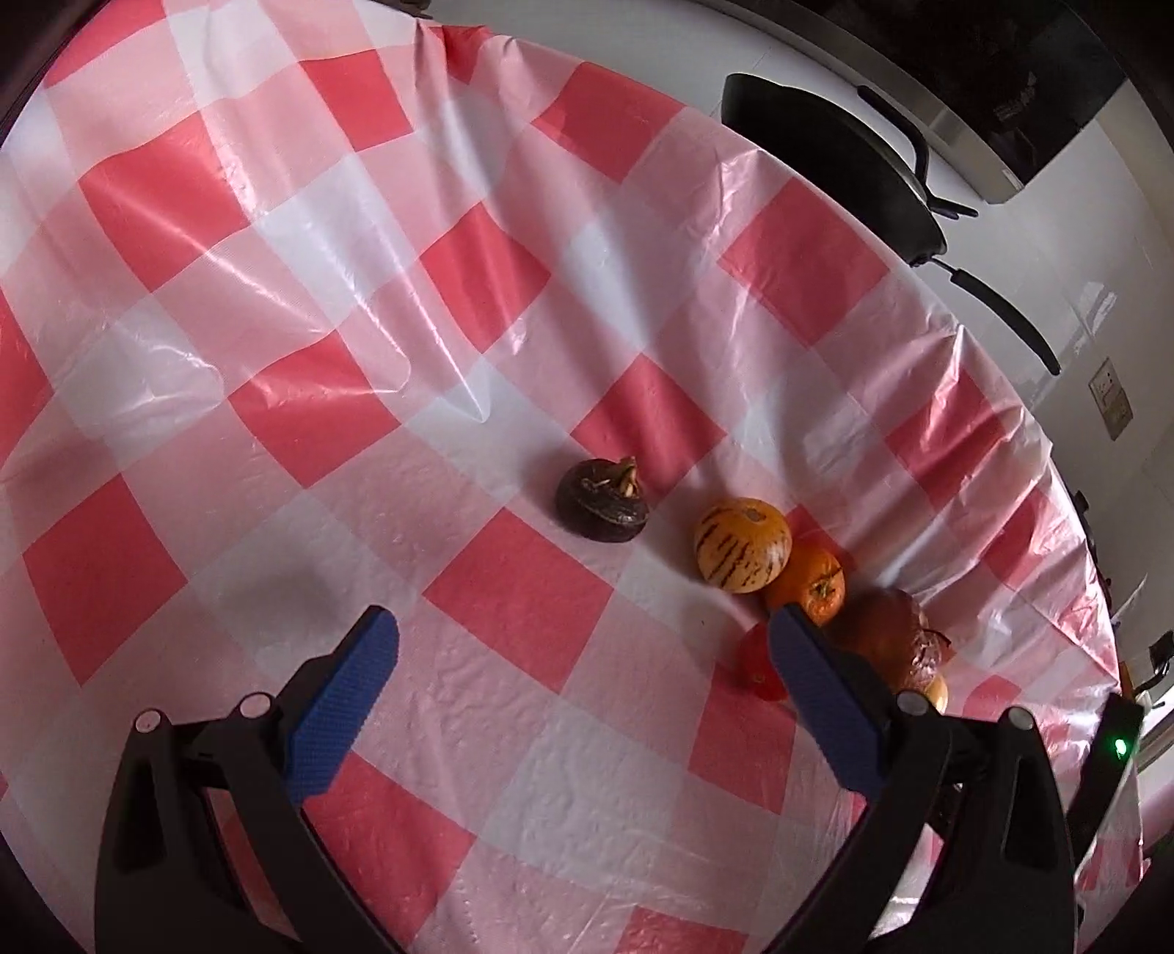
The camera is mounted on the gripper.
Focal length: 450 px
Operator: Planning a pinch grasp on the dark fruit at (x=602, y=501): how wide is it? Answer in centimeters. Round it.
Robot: 4
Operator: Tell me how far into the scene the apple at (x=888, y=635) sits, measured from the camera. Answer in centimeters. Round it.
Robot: 18
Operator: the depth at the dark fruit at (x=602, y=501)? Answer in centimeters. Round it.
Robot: 18
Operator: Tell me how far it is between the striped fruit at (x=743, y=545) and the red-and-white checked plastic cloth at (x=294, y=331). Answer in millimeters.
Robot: 204
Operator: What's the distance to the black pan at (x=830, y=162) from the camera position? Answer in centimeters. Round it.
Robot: 29
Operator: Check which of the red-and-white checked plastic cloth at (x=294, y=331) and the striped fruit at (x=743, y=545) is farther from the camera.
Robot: striped fruit
